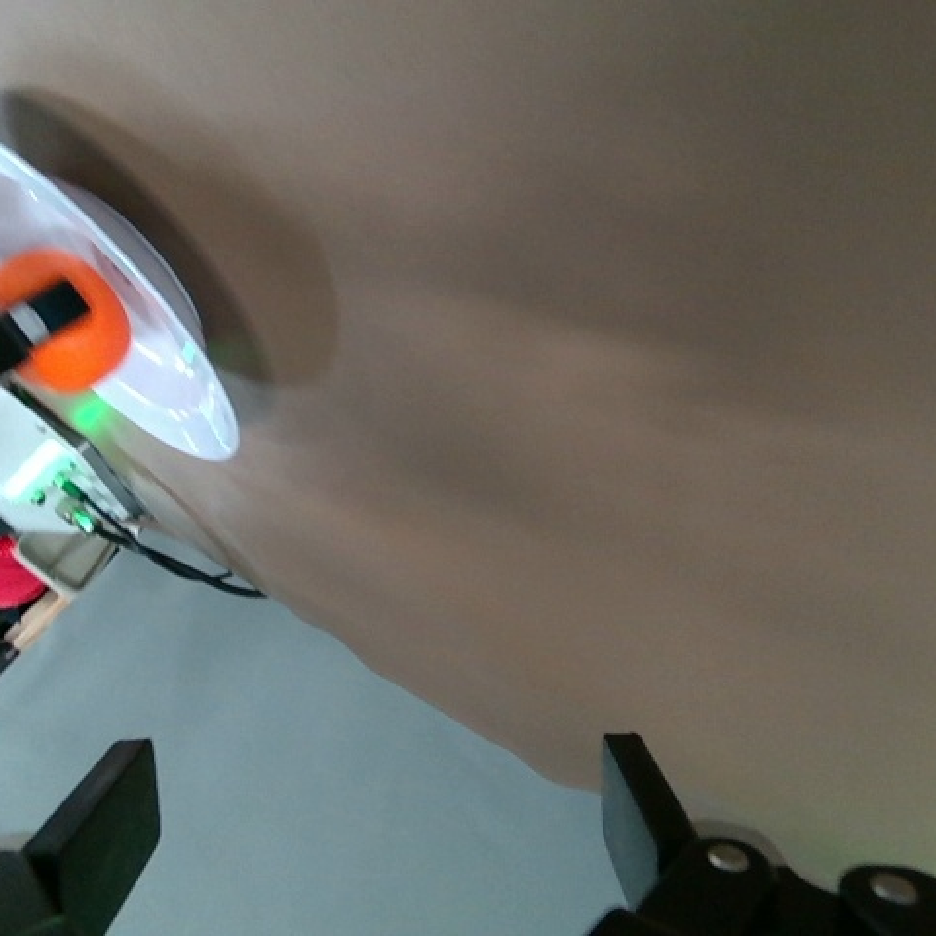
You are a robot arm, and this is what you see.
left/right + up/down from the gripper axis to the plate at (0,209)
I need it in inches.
You'd move 8.1in to the left and 6.5in up.
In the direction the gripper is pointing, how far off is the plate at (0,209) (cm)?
Looks like 23.8cm.
